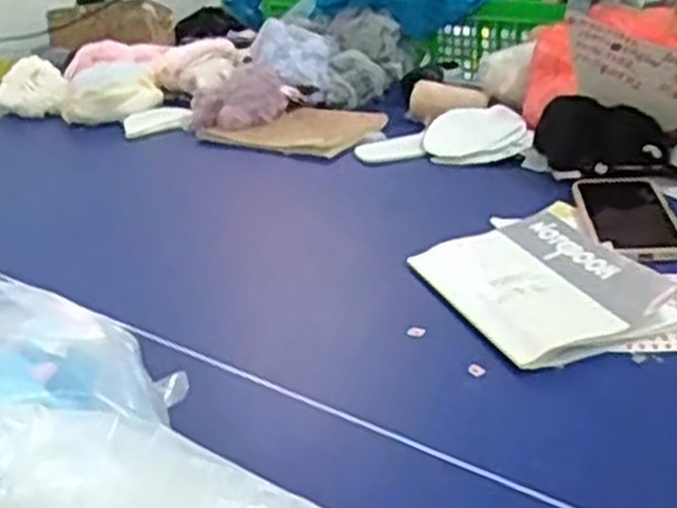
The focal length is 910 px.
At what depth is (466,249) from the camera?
77.3 cm

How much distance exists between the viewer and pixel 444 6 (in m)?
1.299

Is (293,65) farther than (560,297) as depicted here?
Yes

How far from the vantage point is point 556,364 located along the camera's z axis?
2.085 feet

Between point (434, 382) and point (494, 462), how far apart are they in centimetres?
10.1

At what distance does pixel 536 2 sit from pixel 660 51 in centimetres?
42.6

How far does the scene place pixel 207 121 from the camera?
1.181 meters

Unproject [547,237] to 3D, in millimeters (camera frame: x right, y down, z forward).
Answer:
(180, -14, 778)

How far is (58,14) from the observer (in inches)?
95.97

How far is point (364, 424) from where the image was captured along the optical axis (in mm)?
592

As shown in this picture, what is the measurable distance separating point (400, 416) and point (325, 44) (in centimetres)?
74.9

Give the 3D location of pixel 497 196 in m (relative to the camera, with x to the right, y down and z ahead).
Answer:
(0.160, -0.058, 0.915)

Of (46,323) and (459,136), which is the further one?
(459,136)

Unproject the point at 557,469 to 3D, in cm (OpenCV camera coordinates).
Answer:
(12.8, 12.5, 52.7)

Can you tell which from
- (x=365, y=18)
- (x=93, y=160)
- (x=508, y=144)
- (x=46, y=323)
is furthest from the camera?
(x=365, y=18)

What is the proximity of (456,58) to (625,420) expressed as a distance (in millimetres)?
867

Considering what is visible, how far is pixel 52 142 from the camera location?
3.919 feet

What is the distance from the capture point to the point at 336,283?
2.614 ft

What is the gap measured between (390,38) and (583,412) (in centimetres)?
80.9

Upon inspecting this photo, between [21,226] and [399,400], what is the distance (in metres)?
0.604

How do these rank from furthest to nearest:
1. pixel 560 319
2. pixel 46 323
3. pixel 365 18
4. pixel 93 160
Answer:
1. pixel 365 18
2. pixel 93 160
3. pixel 560 319
4. pixel 46 323

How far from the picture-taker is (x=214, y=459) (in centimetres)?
38.3

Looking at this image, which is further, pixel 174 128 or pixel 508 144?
pixel 174 128
